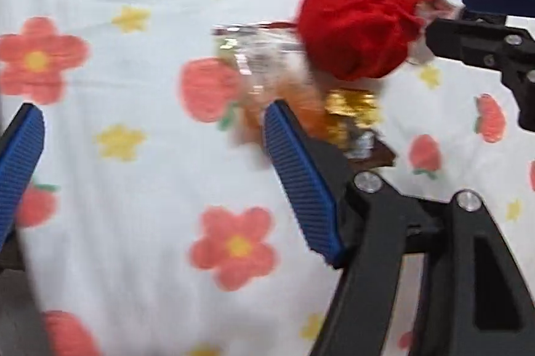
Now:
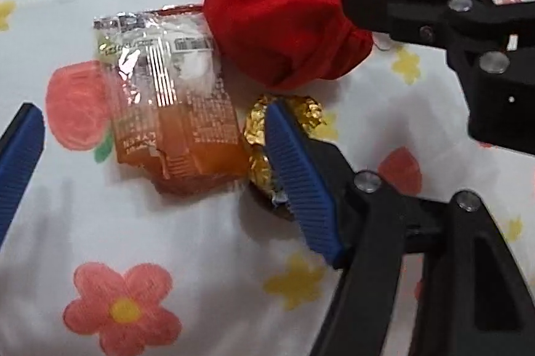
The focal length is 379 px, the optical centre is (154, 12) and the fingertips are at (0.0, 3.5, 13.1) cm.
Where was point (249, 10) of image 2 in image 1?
[337, 24]
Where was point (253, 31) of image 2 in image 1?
[339, 38]
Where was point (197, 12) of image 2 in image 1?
[289, 27]
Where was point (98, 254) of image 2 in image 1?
[219, 200]
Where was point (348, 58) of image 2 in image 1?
[394, 60]
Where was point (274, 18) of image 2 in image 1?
[352, 30]
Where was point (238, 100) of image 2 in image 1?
[321, 88]
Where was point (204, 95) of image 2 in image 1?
[300, 83]
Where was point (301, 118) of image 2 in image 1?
[358, 104]
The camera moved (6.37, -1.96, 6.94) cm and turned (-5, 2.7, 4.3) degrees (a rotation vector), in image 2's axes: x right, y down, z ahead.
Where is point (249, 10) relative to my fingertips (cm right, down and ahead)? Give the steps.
Match in image 1: (337, 24)
Lens distortion: too large to triangulate
Estimated depth ≈ 15.2 cm
Right of the camera = (x - centre x) × depth / focal length = (249 - 154) × 15.2 / 379 = 3.8 cm
Down from the camera = (y - centre y) × depth / focal length = (10 - 12) × 15.2 / 379 = -0.1 cm
Offset = (right, down, depth) - fingertips = (3.8, -0.1, 15.2) - (0.0, 3.5, 13.1) = (3.8, -3.6, 2.1) cm
If I closed now, would that point be between the fingertips? no
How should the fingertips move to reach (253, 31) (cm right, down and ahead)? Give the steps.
Match in image 1: (339, 38)
Lens distortion: too large to triangulate
Estimated depth ≈ 15.1 cm
Right of the camera ≈ 4.1 cm
Down from the camera ≈ 0.7 cm
Offset = (right, down, depth) - fingertips = (4.1, 0.7, 15.1) - (0.0, 3.5, 13.1) = (4.1, -2.8, 2.0) cm
If I closed now, would that point be between the fingertips? no
